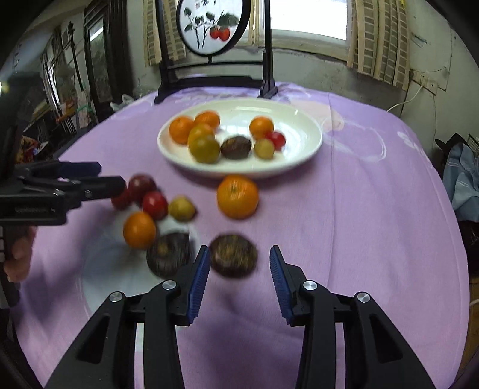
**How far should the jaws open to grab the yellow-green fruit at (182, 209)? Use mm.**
28 millimeters

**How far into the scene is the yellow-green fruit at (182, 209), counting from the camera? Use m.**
0.178 meters

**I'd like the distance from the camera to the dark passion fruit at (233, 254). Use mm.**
142 millimeters

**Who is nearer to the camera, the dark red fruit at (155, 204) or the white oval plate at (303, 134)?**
the dark red fruit

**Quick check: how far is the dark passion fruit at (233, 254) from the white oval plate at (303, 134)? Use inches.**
9.2 inches

